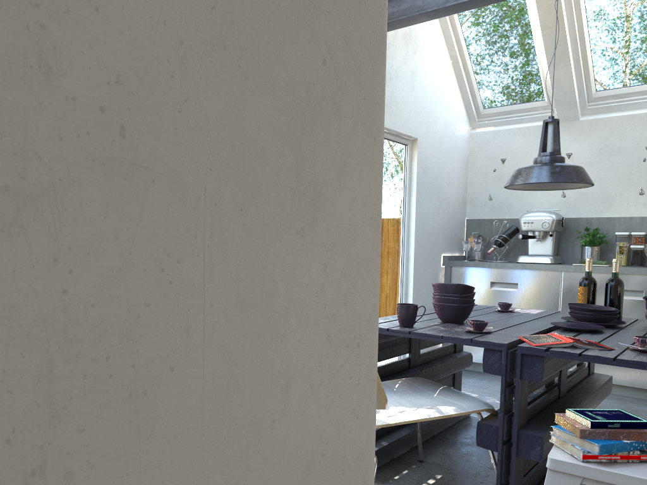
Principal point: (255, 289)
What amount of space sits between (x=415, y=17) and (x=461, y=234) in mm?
2805

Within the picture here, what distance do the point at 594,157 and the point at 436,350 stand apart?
2.82 m

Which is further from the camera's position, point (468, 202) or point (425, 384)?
point (468, 202)

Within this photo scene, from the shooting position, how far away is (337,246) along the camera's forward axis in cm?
79

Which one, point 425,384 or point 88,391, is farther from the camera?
point 425,384

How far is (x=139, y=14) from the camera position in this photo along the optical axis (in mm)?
519

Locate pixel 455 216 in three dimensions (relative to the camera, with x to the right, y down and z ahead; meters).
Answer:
(2.03, -0.74, 5.56)

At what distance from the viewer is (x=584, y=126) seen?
197 inches

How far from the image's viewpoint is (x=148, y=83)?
1.74 ft

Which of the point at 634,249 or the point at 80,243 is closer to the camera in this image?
the point at 80,243

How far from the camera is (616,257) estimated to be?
4.78 meters

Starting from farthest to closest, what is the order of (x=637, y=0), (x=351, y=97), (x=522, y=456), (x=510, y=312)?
(x=637, y=0), (x=510, y=312), (x=522, y=456), (x=351, y=97)

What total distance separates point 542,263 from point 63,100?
538cm

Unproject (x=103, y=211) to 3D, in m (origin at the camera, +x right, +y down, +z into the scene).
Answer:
(-0.14, -0.07, 0.50)

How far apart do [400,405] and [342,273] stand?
1947mm

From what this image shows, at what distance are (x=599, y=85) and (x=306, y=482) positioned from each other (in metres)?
5.49

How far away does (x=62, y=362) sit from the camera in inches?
19.0

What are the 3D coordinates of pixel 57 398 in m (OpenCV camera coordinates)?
(-0.17, 0.10, 0.48)

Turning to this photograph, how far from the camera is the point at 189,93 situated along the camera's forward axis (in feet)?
1.87

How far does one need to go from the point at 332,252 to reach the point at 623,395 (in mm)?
4820

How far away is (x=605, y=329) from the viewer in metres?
2.75

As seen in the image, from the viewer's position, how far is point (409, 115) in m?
4.70

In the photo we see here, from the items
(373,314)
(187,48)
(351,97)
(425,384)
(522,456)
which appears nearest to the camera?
(187,48)
